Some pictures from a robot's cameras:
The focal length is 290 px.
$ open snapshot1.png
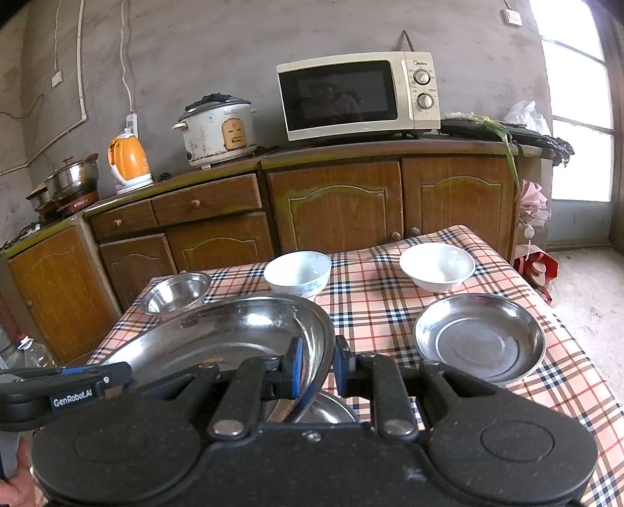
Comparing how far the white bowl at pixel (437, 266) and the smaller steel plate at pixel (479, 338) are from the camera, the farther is the white bowl.
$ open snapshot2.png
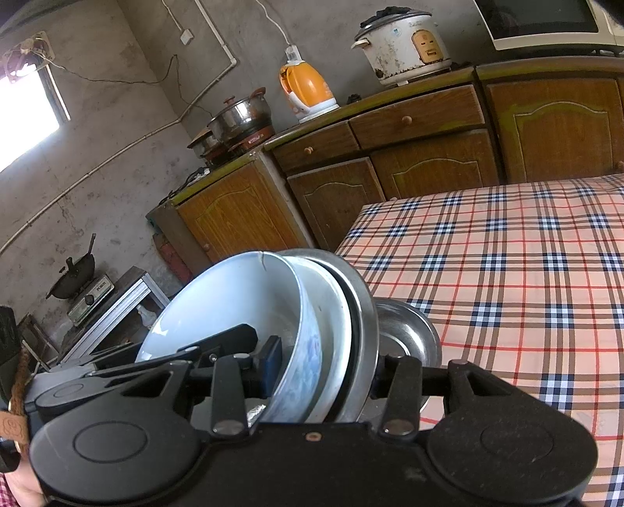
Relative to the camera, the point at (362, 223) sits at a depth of 63.3 cm.
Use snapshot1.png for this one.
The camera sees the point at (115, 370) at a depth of 17.7 cm.
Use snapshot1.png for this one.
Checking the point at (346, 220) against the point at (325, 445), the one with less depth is the point at (325, 445).
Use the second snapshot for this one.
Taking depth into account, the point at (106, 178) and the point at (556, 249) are 220.3 cm apart.
